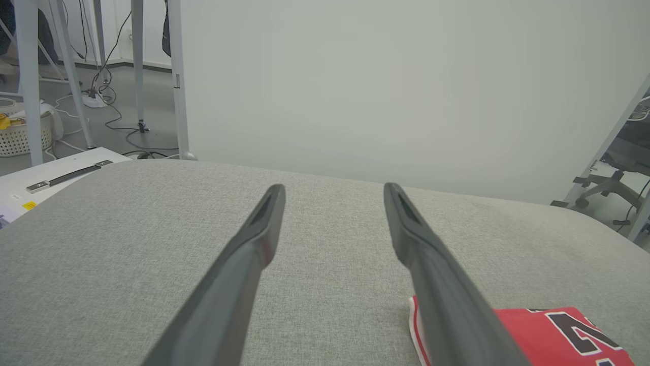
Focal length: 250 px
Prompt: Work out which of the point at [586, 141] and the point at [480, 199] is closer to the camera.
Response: The point at [480, 199]

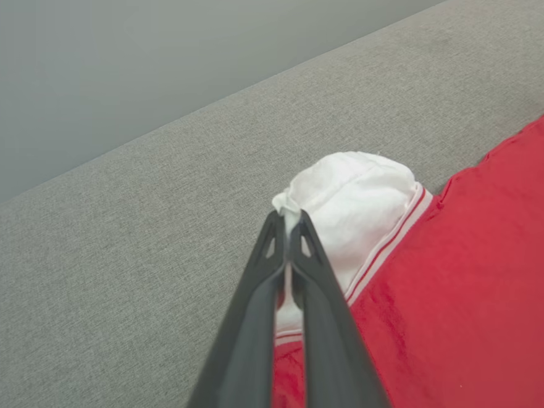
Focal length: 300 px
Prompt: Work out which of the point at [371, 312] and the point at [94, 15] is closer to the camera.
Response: The point at [371, 312]

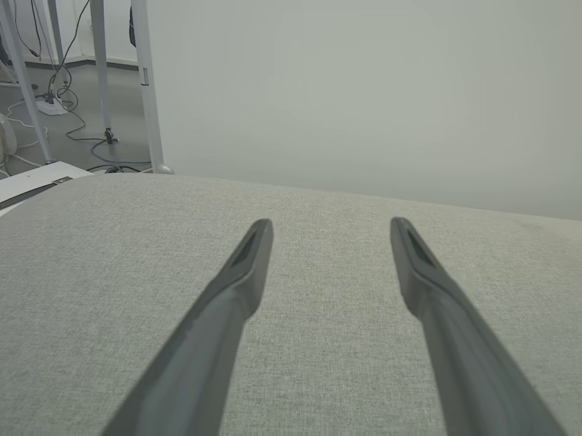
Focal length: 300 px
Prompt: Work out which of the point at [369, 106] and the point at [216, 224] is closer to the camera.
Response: The point at [216, 224]

